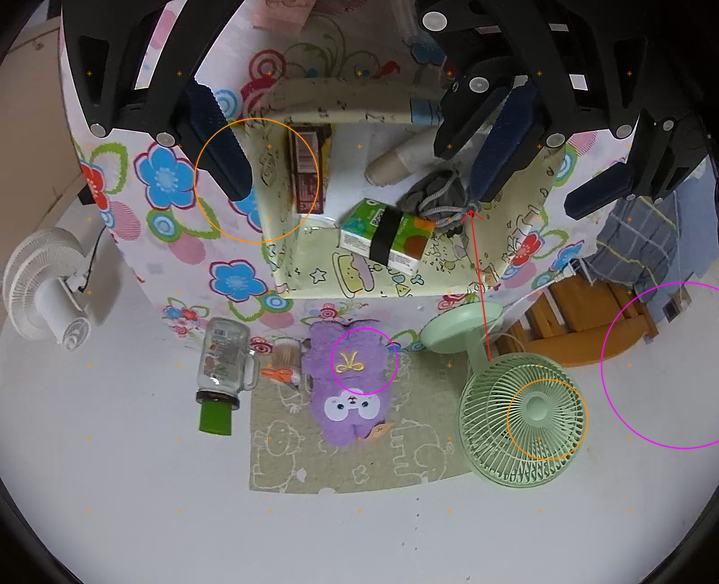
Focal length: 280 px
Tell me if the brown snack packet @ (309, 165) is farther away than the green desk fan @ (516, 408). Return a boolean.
False

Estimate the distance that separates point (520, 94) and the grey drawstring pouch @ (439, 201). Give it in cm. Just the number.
16.9

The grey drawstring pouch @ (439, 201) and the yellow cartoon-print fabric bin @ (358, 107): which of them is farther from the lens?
grey drawstring pouch

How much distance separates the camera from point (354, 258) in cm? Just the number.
24.8

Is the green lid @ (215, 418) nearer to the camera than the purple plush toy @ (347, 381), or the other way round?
green lid

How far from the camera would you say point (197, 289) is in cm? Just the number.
35.3

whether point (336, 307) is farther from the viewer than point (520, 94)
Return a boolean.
True

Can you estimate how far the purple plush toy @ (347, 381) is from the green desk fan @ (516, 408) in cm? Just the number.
25.4

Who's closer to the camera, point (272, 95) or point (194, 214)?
point (272, 95)

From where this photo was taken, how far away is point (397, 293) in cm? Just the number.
23.4

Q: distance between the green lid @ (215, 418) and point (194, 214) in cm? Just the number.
28.2

